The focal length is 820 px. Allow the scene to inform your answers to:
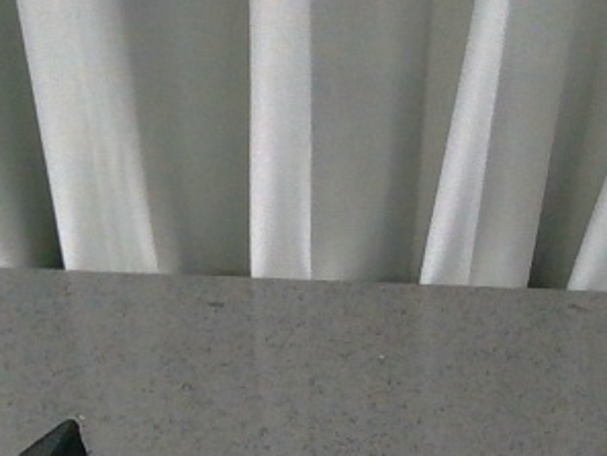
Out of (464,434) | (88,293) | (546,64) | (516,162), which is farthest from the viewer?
(88,293)

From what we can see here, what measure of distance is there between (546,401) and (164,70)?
0.351 meters

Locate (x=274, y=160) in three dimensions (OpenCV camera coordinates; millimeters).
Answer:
(-20, -48, 601)

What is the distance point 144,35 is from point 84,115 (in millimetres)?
73

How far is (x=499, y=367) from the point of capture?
556 millimetres

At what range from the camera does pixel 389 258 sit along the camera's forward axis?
668 mm

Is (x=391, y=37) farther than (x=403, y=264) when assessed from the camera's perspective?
No

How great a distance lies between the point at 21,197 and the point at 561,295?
1.438 ft

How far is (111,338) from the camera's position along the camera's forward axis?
0.591 meters

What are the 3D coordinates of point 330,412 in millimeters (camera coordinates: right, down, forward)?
(17, 118, 517)

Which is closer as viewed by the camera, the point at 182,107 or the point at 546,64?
the point at 546,64

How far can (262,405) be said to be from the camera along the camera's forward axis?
522mm

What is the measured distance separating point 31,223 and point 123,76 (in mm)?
180

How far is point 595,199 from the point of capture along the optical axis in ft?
1.997

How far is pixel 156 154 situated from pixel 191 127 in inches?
1.37

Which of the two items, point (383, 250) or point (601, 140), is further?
point (383, 250)

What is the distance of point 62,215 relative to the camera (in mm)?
649

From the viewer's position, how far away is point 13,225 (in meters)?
0.670

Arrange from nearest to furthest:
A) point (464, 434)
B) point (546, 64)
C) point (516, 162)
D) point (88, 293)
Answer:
point (464, 434) → point (546, 64) → point (516, 162) → point (88, 293)

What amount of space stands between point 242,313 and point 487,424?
8.09 inches

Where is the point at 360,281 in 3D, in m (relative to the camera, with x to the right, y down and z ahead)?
(0.047, 0.044, 0.666)

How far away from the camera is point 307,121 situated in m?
0.579

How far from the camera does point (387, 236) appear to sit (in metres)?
0.657
